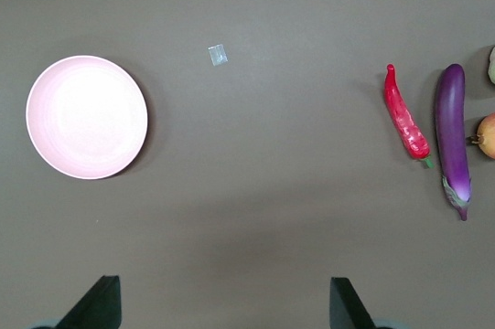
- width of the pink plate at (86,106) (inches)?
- 7.7 inches wide.
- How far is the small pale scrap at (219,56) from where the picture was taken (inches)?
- 22.5 inches from the camera.
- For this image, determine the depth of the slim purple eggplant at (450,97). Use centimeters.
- The depth is 53.0 centimeters.
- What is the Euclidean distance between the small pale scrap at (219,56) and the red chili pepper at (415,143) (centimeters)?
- My estimate is 34.1 centimeters.
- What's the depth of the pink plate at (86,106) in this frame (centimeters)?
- Looks like 58.1 centimeters.
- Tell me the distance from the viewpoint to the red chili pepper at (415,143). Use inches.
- Approximately 21.8 inches.
